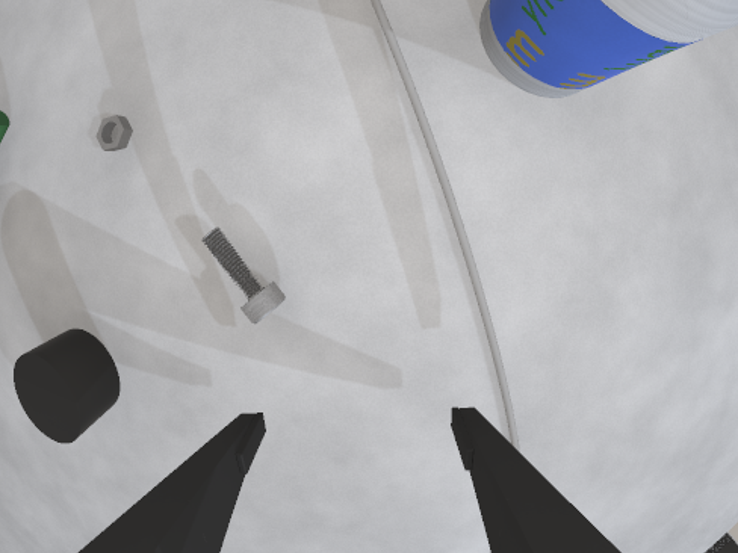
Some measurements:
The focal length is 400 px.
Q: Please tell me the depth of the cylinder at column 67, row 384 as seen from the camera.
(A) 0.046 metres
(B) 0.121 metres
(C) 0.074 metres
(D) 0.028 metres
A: (B) 0.121 metres
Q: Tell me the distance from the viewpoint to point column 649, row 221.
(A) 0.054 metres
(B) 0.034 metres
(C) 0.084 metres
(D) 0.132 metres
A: (D) 0.132 metres
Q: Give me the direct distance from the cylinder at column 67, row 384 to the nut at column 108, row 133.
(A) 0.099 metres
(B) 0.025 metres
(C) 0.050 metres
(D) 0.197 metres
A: (A) 0.099 metres
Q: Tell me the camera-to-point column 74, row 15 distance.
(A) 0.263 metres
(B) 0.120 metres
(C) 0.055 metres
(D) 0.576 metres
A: (B) 0.120 metres
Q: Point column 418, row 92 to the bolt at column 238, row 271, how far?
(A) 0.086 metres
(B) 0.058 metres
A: (A) 0.086 metres
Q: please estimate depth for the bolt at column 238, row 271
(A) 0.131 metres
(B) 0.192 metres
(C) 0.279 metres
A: (A) 0.131 metres
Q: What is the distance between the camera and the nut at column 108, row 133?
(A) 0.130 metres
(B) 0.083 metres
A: (A) 0.130 metres
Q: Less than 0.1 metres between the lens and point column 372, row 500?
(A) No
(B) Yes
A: (A) No
